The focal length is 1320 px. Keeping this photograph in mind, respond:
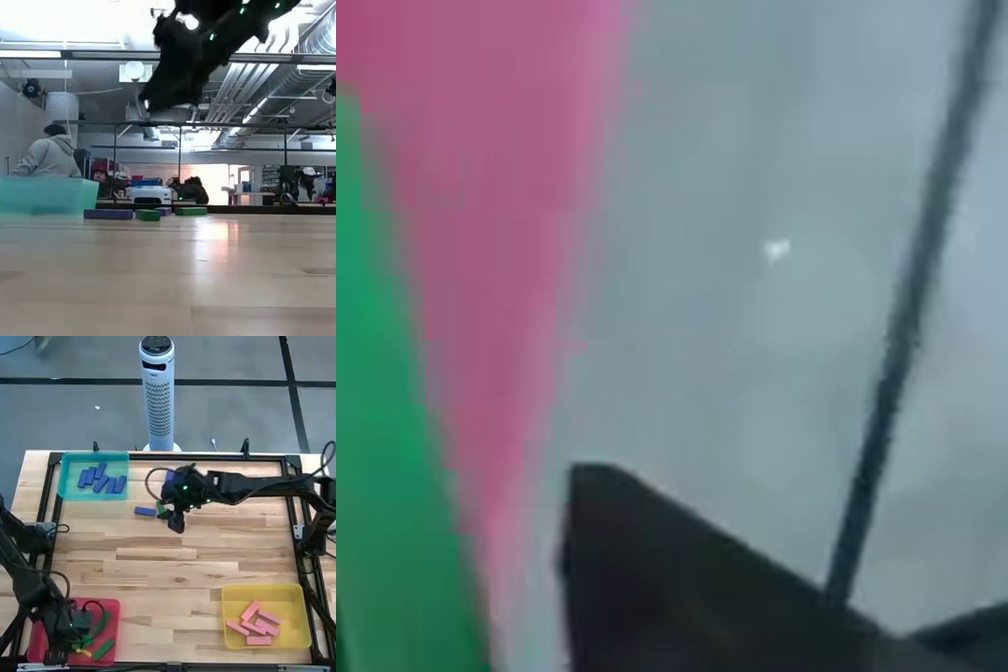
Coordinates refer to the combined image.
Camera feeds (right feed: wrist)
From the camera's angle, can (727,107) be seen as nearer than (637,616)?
No

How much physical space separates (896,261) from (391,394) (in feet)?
5.98

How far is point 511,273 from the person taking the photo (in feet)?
0.53

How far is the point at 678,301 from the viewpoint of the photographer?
160.7 cm

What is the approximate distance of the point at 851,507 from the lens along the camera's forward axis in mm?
2033

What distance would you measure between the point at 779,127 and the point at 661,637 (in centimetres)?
157.4

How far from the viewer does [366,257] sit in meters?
0.10

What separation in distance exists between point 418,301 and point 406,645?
0.07 metres

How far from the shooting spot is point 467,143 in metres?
0.16

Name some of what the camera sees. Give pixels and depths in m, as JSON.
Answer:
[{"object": "green block", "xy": [358, 515], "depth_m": 0.102}]

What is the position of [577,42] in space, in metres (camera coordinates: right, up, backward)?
(-0.011, 0.033, -0.150)

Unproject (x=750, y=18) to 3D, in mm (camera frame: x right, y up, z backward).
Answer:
(81, 356, -1538)

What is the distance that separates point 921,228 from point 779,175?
0.32 meters

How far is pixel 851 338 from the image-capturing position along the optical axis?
188.4cm

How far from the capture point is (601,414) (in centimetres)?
157.9

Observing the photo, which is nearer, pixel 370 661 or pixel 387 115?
pixel 370 661

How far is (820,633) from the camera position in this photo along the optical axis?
0.08 metres
